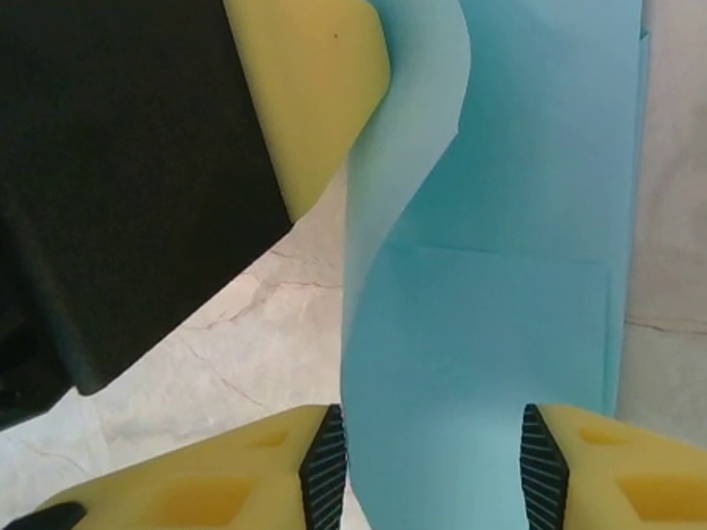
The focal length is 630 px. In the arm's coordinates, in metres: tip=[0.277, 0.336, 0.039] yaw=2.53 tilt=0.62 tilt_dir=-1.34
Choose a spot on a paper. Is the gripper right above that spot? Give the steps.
Paper: pixel (487, 297)
Spot straight below the gripper: (504, 375)
Error right in the picture ≈ -0.003 m
Error up in the picture ≈ 0.015 m
Picture right, in the arm's axes = (cos(yaw), sin(yaw)) = (cos(2.53), sin(2.53)) = (-0.819, 0.574)
Picture up, in the arm's axes = (-sin(yaw), cos(yaw)) = (-0.574, -0.819)
Move = error right × picture right + error up × picture up = -0.003 × (-0.819, 0.574) + 0.015 × (-0.574, -0.819) = (-0.006, -0.014) m
Goal = tip + move = (0.277, 0.336) + (-0.006, -0.014) = (0.271, 0.322) m
Length of the move = √((-0.006)² + (-0.014)²) = 0.015 m
Lined up (within 0.02 m)? 0.015 < 0.02, so yes
